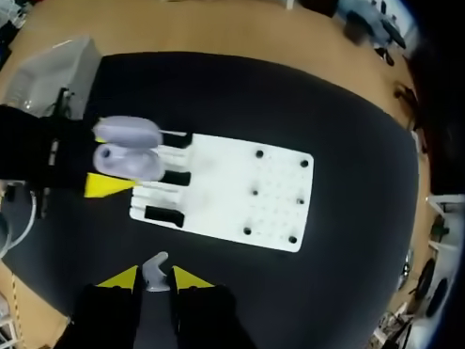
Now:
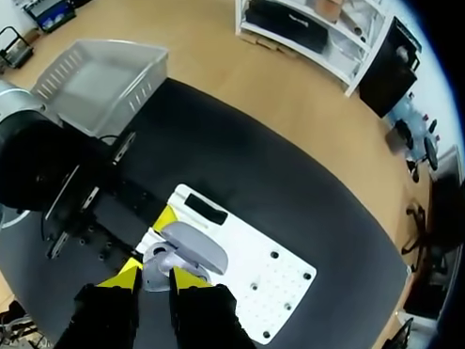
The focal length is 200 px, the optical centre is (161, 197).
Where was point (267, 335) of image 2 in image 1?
[293, 240]
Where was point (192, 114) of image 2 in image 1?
[134, 73]
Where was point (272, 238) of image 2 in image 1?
[250, 140]
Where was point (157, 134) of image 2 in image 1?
[111, 102]
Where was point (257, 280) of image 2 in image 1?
[255, 185]
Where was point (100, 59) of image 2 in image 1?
[44, 72]
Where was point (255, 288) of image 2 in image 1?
[255, 193]
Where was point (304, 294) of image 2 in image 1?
[312, 183]
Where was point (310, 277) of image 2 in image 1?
[308, 162]
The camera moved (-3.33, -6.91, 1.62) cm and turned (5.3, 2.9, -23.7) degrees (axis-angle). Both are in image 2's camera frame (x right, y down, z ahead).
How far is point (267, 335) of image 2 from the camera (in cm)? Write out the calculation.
Match in image 1: (293, 240)
Lens distortion: too large to triangulate
Depth by eye: about 24.5 cm
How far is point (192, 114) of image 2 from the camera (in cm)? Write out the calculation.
Match in image 1: (134, 73)
Lens distortion: too large to triangulate
Depth by eye: about 36.5 cm
